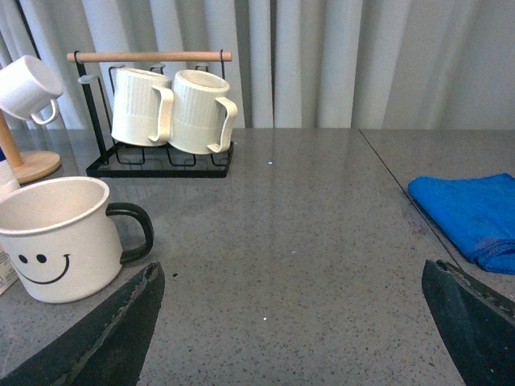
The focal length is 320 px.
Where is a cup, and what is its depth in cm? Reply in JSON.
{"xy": [55, 236], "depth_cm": 24.8}
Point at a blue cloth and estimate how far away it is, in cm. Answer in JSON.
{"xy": [471, 212], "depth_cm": 37.6}
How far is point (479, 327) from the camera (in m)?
0.077
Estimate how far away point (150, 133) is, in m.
0.456
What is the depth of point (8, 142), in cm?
51.2
